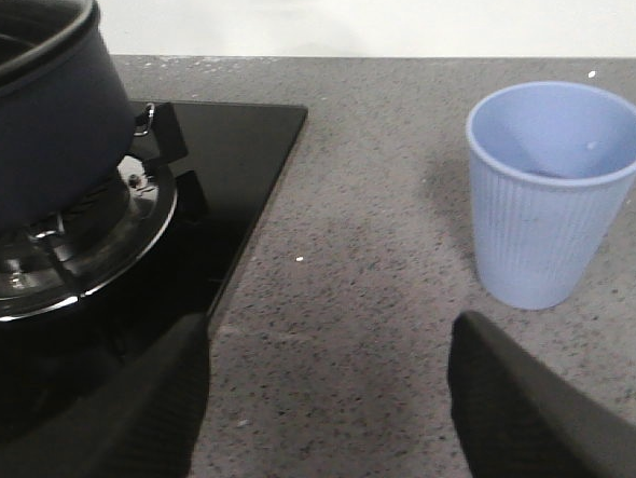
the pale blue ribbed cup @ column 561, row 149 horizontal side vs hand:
Right.
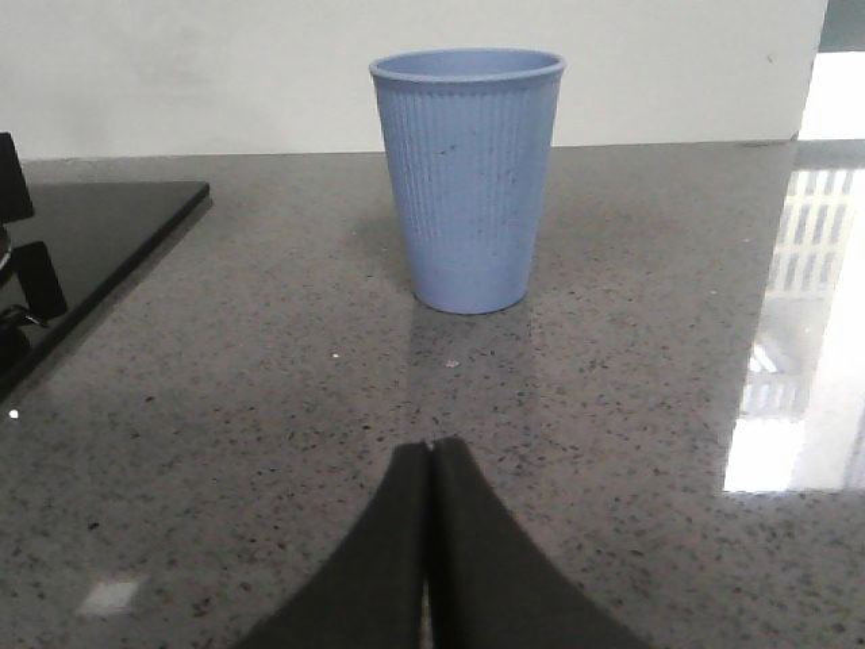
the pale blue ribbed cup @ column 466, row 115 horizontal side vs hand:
Right.
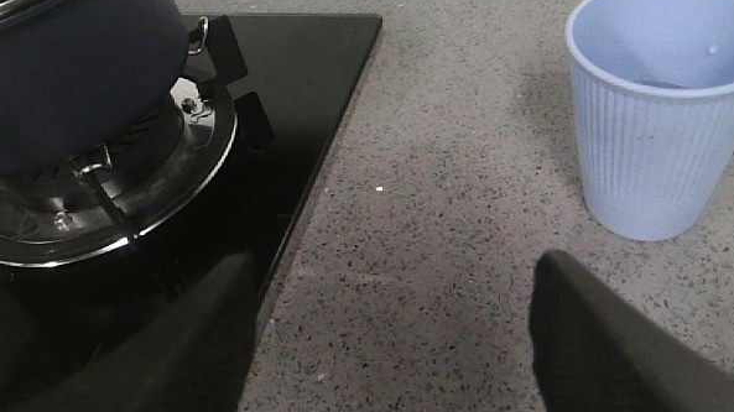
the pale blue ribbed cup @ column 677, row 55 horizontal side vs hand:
Right.
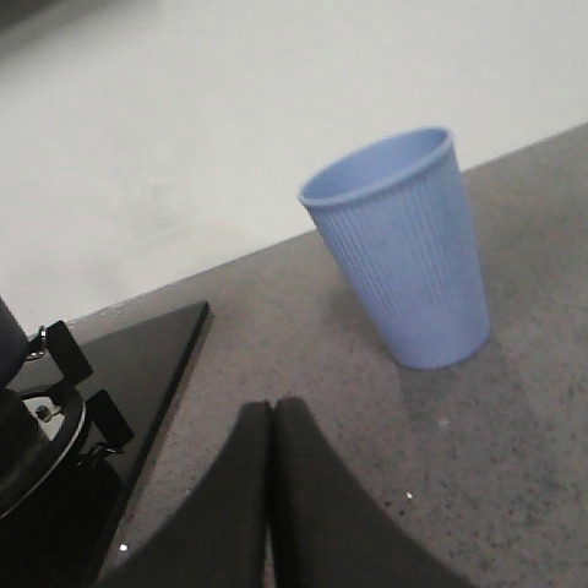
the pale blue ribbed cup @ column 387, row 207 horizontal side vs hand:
Right.
